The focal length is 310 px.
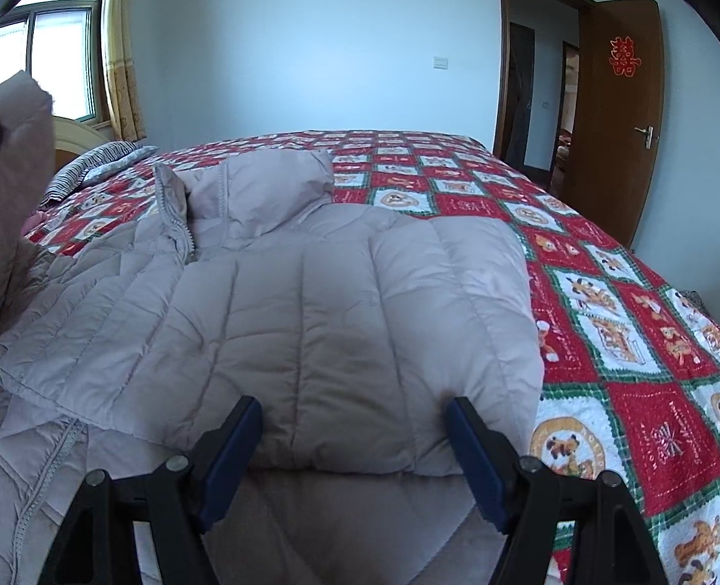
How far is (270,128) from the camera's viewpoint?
6.128 feet

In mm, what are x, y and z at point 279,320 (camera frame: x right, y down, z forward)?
(-41, 14, 154)

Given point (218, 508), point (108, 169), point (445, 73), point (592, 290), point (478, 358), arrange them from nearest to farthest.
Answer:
point (218, 508) → point (478, 358) → point (592, 290) → point (108, 169) → point (445, 73)

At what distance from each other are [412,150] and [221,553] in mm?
773

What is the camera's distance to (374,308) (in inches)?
6.01

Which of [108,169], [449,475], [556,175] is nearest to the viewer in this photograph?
[449,475]

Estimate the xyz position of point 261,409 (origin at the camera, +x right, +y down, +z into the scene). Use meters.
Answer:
(-0.040, 0.047, 0.114)

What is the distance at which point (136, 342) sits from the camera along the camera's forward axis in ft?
0.442

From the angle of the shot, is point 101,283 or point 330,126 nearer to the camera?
point 101,283

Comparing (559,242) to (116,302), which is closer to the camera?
(116,302)

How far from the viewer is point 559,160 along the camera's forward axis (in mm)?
3138

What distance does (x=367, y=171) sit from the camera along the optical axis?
0.504 meters

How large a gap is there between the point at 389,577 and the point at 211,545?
6.5cm

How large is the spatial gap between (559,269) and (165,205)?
406mm

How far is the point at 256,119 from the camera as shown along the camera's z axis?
1.828 meters

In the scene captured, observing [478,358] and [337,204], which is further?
[337,204]

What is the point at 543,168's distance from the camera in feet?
10.602

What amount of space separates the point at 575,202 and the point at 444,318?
8.442 ft

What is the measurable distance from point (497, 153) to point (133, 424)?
235.7 cm

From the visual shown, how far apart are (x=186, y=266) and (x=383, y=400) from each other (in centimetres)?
17.4

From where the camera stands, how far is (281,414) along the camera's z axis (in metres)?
0.112

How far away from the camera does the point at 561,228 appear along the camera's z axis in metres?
0.354

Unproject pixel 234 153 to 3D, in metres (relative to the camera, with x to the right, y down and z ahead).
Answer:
(-0.362, -0.416, 0.790)
